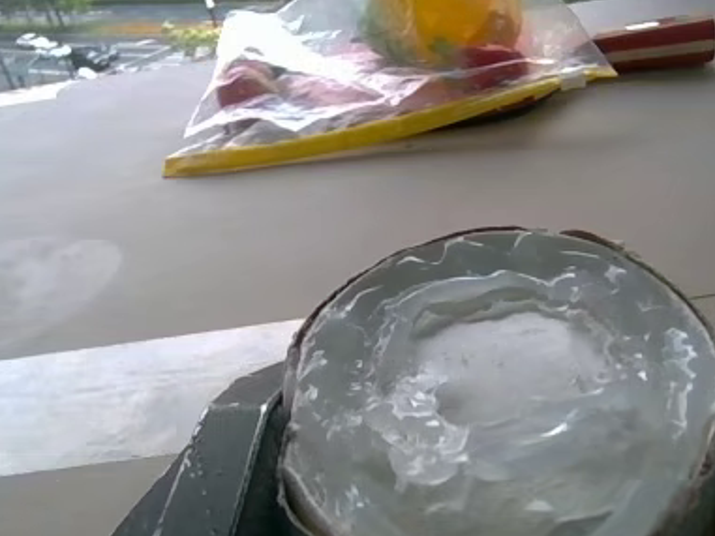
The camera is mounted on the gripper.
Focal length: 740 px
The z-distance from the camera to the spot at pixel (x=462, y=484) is 0.065 m.
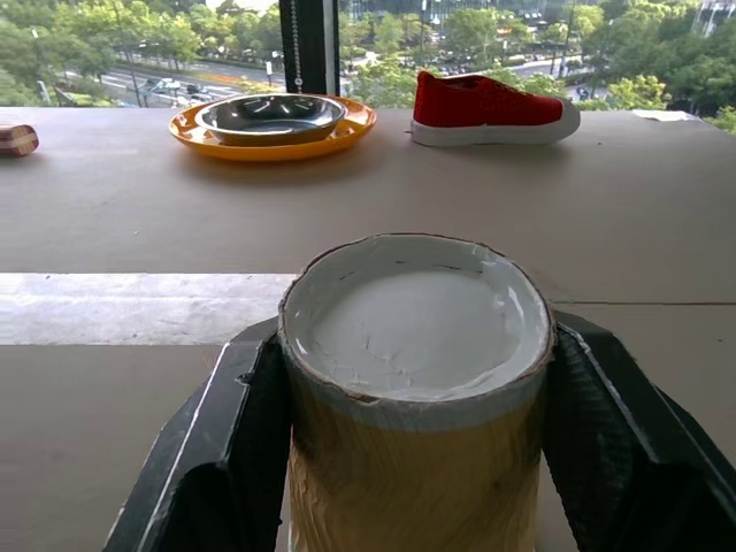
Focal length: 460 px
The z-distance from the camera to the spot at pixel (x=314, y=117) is 0.522 m.
